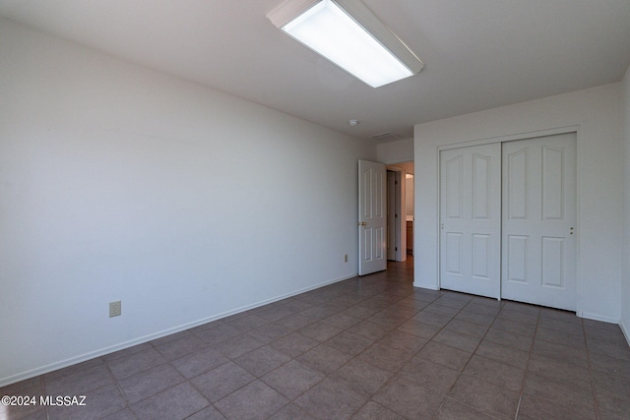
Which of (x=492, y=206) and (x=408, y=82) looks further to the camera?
(x=492, y=206)

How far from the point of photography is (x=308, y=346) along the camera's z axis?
7.92 ft

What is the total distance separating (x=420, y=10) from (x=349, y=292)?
3271 mm

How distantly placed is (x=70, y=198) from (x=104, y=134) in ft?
1.89

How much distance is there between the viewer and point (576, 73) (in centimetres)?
262

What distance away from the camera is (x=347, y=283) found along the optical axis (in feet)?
14.5

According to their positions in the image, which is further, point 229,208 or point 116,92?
point 229,208

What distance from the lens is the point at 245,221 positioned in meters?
3.27

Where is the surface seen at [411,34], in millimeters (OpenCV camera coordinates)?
(712, -1287, 2051)

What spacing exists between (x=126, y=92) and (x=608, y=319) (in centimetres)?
512

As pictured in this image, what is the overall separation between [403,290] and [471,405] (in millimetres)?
2366

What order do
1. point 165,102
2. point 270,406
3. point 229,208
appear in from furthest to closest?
point 229,208
point 165,102
point 270,406

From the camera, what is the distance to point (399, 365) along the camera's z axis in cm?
212

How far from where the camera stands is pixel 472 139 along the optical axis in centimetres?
370

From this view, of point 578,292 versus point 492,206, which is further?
point 492,206

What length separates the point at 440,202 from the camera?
4.03 meters

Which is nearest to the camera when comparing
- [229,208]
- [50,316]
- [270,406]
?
[270,406]

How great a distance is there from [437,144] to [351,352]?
3.05m

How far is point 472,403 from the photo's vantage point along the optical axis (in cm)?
170

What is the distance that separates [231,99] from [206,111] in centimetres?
36

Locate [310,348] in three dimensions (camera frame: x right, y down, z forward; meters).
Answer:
(-0.04, 1.18, 2.38)

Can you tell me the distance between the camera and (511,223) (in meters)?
3.51

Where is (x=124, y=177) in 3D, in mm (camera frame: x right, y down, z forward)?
(-1639, -280, 2402)
